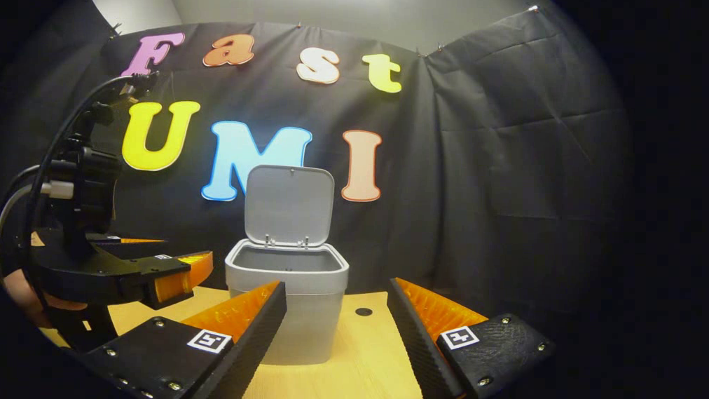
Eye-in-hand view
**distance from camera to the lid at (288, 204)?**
0.495 m or so.

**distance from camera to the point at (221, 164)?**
0.628 m or so.

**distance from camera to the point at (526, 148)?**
0.638 m or so.

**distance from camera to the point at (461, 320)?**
0.087 m or so.

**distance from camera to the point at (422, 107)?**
0.947 m or so.

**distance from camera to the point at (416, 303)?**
0.114 m or so.

